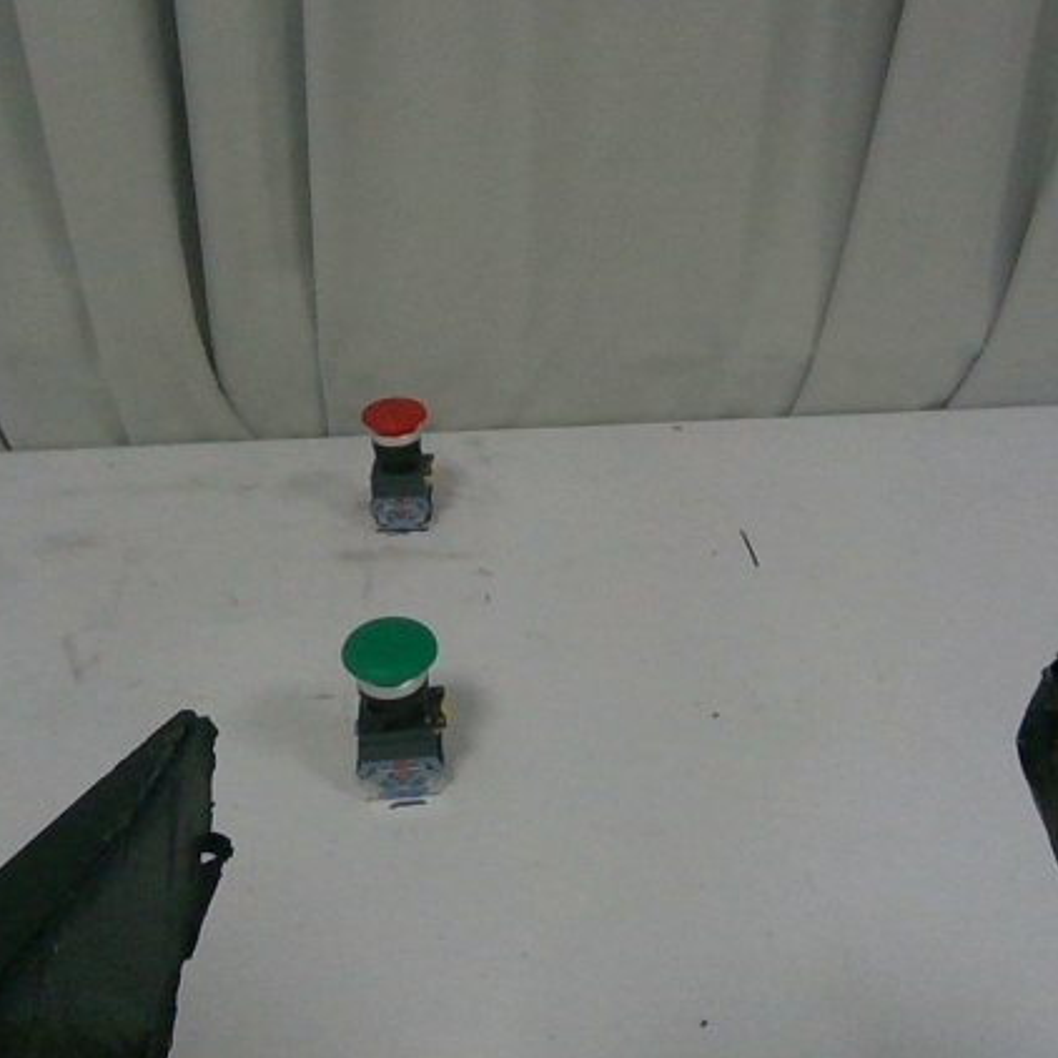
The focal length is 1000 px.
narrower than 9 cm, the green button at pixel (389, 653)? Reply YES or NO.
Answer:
YES
